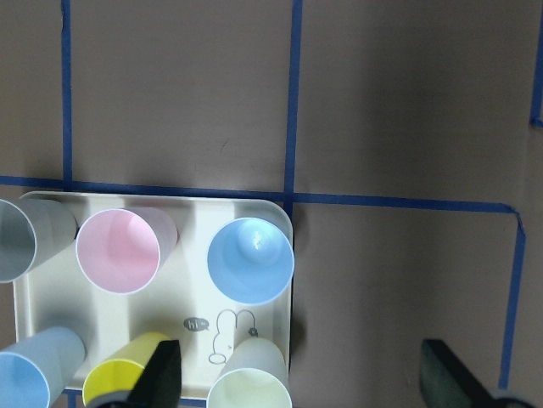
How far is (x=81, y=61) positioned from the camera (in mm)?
412

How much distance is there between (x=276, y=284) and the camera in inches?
14.23

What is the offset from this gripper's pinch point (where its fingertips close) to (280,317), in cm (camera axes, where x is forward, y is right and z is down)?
(26.8, -0.5, 6.4)

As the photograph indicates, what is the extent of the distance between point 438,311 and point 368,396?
0.121 meters

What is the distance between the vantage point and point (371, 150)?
15.87 inches

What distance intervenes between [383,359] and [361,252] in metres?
0.121

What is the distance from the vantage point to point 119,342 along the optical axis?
1.454ft

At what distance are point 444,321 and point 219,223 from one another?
26.1 centimetres

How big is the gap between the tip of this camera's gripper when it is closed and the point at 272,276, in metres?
0.223

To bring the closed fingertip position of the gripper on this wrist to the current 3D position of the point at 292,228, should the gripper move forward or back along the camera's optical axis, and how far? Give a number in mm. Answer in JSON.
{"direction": "forward", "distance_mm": 257}

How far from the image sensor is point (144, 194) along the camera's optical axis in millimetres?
424

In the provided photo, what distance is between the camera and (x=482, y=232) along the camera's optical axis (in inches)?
15.95

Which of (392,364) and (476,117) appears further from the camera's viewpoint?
(392,364)

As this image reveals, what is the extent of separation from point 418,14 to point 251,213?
0.847ft

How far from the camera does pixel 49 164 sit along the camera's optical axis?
426 mm

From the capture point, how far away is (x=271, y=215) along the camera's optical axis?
1.358 feet

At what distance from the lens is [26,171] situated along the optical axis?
16.87 inches

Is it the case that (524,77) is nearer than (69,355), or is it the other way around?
(524,77)

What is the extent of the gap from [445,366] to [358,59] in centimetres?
33.5

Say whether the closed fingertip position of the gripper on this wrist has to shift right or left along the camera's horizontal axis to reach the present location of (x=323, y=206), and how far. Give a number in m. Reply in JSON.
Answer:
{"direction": "right", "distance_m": 0.040}

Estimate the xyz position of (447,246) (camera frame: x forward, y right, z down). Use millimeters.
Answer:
(409, 181, 42)

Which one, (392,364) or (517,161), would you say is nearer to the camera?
(517,161)

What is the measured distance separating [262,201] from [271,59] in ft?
0.476

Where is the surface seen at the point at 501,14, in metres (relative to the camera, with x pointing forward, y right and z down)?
(0.380, 0.221, -0.185)

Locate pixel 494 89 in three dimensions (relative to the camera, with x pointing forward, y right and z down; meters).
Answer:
(0.388, 0.218, -0.115)
